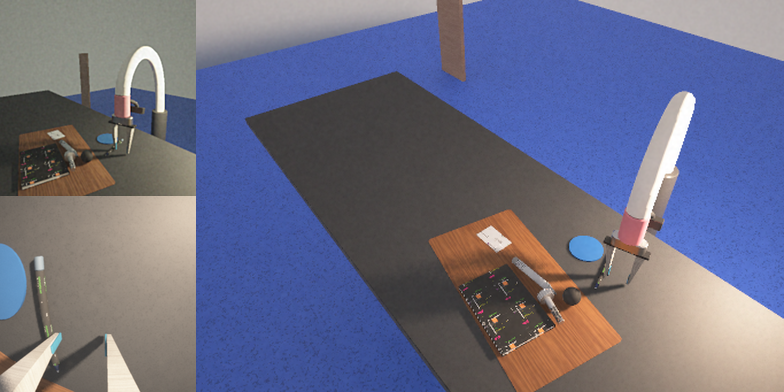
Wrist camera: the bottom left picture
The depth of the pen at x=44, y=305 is fourteen centimetres.
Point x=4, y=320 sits fifteen centimetres from the camera.
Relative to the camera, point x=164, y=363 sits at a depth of sixteen centimetres.
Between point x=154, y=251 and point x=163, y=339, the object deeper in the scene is point x=163, y=339.
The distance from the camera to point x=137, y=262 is thirteen centimetres.
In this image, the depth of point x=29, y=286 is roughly fourteen centimetres.
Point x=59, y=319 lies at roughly fifteen centimetres from the camera.
